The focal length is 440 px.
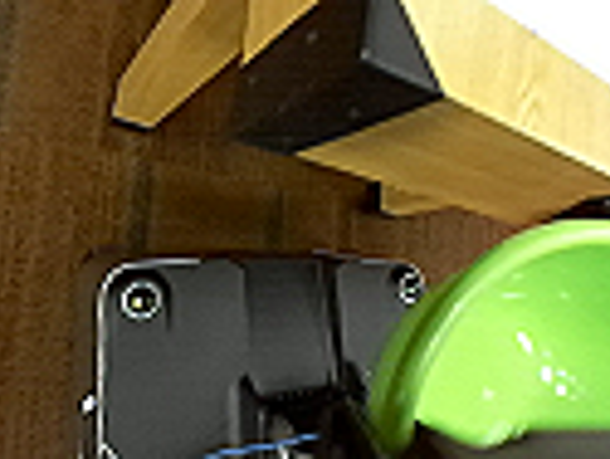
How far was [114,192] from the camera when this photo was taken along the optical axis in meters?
0.887

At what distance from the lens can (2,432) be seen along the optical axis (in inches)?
30.20

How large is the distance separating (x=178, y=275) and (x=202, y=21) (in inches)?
14.06

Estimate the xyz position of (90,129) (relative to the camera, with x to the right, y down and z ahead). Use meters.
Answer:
(-0.431, -0.201, 0.868)

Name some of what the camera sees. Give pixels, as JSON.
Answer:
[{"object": "bright green bowl", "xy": [539, 344]}]

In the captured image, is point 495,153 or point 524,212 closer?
point 495,153

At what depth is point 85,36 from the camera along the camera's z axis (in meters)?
0.875

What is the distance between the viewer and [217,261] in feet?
2.304

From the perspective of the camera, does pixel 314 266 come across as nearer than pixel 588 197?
No

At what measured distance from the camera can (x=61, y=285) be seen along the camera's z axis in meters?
0.827

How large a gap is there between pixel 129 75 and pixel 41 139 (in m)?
0.226

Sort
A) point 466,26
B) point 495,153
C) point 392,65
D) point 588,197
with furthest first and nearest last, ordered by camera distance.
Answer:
point 588,197, point 495,153, point 466,26, point 392,65

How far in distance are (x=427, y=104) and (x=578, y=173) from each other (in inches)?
5.03

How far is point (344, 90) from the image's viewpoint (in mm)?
208

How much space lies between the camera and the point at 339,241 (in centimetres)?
118.7

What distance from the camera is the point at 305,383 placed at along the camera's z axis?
2.610 feet

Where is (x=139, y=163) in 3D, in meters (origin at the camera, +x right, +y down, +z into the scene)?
(-0.349, -0.139, 0.915)

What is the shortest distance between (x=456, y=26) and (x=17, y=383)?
90.6cm
